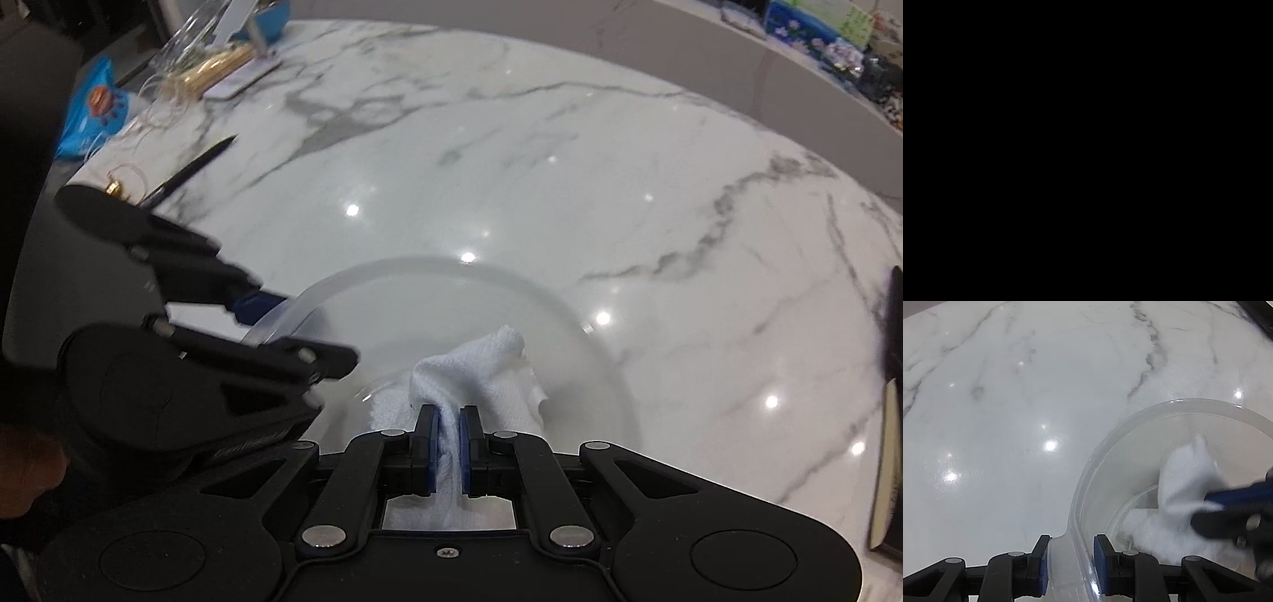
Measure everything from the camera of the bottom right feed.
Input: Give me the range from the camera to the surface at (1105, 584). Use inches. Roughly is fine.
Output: 4 inches or so.
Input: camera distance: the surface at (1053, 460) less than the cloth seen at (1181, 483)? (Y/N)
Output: N
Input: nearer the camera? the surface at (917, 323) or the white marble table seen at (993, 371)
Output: The closer one is the white marble table seen at (993, 371).
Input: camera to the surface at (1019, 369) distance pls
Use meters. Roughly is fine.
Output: The depth is 0.29 meters.
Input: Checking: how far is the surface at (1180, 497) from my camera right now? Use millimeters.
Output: About 151 millimeters from the camera.
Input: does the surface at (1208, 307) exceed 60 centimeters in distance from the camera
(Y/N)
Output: N
